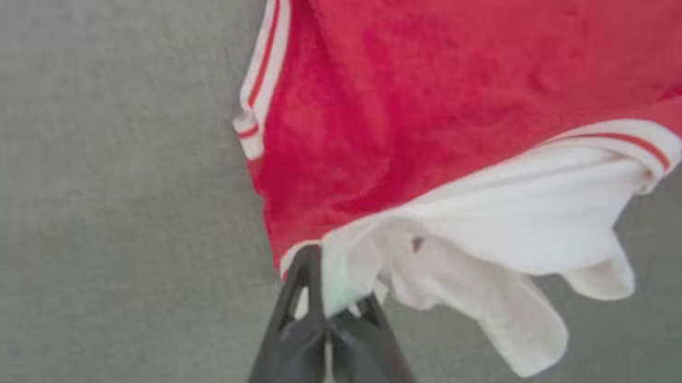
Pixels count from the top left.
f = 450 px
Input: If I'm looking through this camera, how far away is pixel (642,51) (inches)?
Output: Roughly 8.6 in from the viewpoint.
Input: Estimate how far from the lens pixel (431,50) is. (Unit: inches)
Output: Its depth is about 8.6 in.
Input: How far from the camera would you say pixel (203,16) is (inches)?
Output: The camera is 8.4 in from pixel (203,16).
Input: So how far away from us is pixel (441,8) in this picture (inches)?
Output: Around 8.6 in.
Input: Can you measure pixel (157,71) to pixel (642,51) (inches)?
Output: I get 9.2 in.
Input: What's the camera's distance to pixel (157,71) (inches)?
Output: About 8.3 in from the camera.
